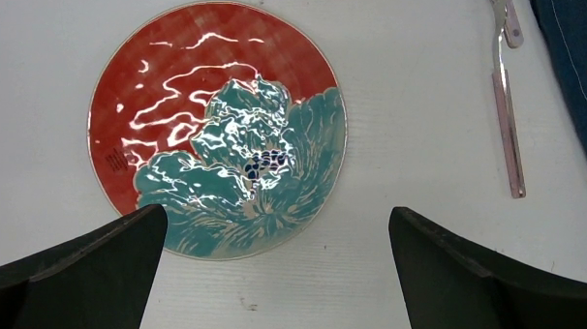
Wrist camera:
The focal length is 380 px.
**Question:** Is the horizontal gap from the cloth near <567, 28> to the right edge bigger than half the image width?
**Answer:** No

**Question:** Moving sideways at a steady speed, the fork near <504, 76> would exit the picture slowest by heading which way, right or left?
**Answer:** Left

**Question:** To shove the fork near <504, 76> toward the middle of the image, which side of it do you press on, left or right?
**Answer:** Right

